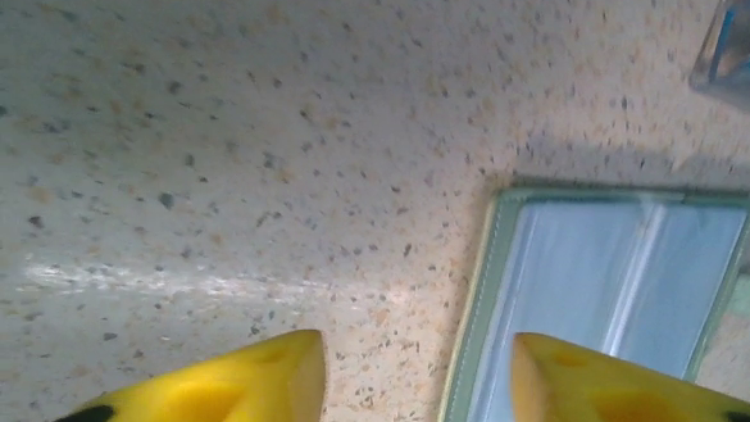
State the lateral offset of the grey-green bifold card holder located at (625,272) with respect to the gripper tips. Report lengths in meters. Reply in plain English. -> The left/right gap between the gripper fingers and the grey-green bifold card holder measures 0.084 m right.
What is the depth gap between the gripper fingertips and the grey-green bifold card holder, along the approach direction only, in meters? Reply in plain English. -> The axial distance from the jaws to the grey-green bifold card holder is 0.095 m.
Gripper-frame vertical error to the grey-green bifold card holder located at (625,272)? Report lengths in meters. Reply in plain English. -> The TCP, moving up or down in the gripper's frame to center on the grey-green bifold card holder located at (625,272), needs to go 0.053 m down.
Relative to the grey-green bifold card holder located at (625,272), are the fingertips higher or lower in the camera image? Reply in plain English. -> In the camera image, the fingertips appear lower than the grey-green bifold card holder located at (625,272).
